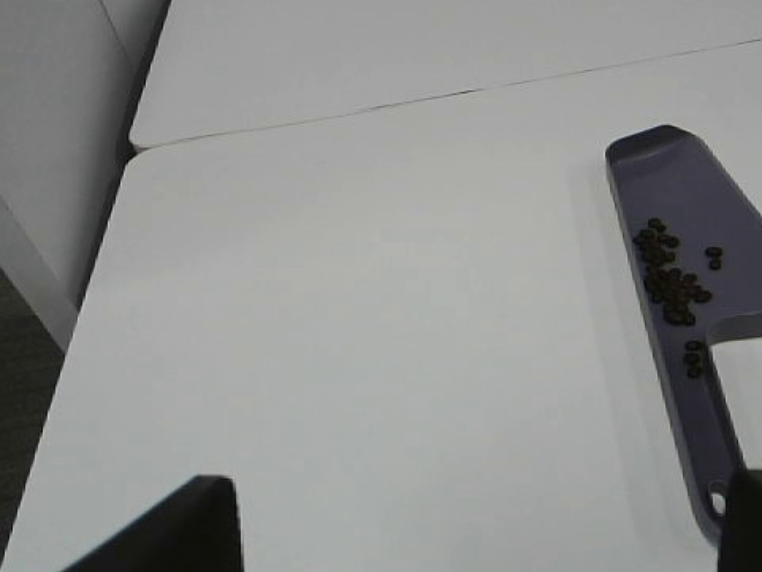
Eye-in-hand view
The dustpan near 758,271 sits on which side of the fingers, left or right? I'd say right.
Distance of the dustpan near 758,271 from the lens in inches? 19.4 in, roughly.
